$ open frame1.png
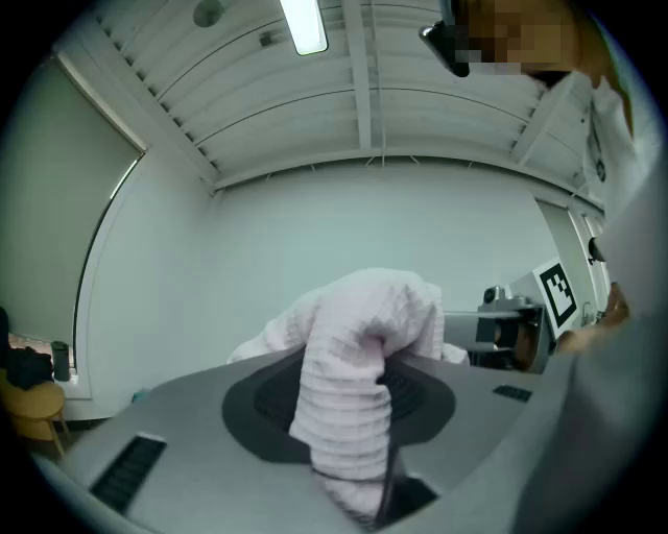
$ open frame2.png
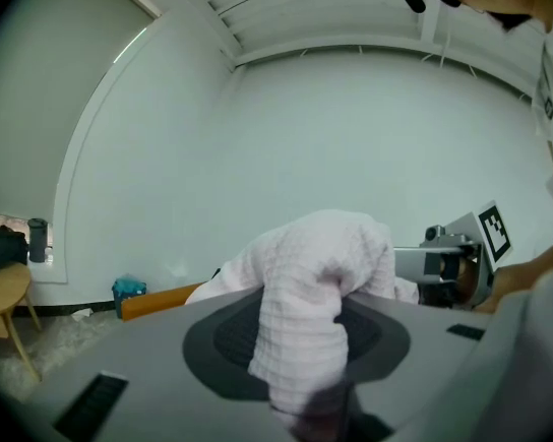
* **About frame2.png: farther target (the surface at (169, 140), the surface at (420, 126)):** the surface at (169, 140)
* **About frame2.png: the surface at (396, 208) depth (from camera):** 69 cm
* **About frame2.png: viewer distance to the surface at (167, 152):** 109 cm
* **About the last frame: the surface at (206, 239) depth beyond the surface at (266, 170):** 18 cm
